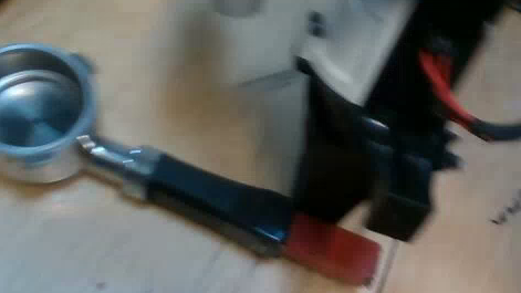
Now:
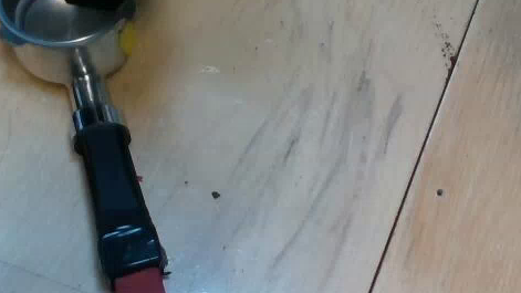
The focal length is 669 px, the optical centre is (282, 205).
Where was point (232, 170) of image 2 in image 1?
[198, 282]
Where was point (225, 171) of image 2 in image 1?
[190, 283]
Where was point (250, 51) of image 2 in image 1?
[220, 162]
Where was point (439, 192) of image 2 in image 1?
out of view
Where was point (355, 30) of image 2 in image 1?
hidden
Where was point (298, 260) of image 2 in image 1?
out of view
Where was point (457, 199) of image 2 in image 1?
out of view
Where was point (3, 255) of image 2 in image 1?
out of view
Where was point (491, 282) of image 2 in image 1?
out of view
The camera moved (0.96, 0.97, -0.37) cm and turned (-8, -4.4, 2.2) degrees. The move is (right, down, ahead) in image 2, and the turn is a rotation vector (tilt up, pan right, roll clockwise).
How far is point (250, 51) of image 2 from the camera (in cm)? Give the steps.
In image 1: (220, 162)
Lens distortion: small
Corrected for the turn = (220, 162) rotated by (8, 4.4, -2.2) degrees = (268, 69)
Parallax in x = 268 - 250 = 18 px
Pixels from centre = 268 - 282 = -14 px
Depth = (focal length * move right - pixels from centre * move ahead) / parallax = (669 * 0.96 - (-14) * (-0.37)) / 18 = (642.24 - 5.18) / 18 = 637.06 / 18 = 35.4 cm
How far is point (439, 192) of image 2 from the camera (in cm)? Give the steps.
In image 1: out of view, so can't triangulate
Depth by eye ≈ 34.9 cm
